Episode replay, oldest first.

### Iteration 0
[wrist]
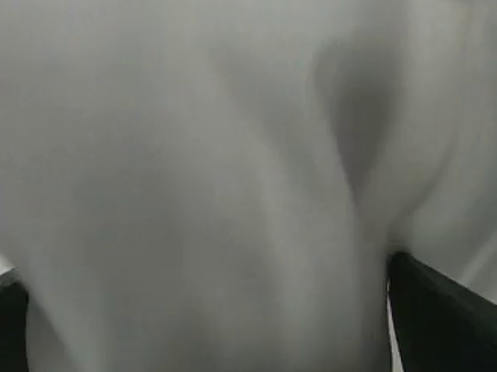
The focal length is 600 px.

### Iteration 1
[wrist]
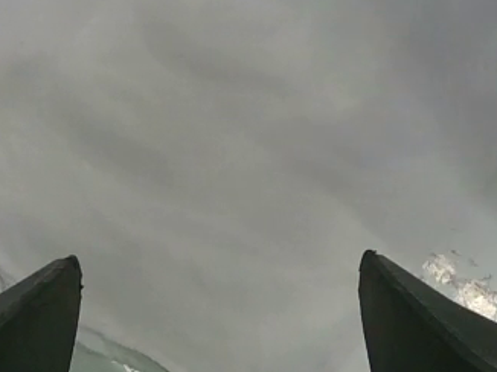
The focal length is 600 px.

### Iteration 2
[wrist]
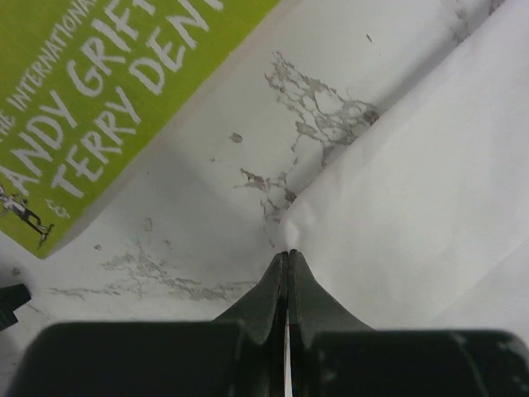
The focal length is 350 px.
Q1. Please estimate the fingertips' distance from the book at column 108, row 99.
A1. Right now, the book at column 108, row 99 is 0.089 metres from the gripper tips.

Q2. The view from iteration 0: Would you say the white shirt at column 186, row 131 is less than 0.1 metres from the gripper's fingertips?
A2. yes

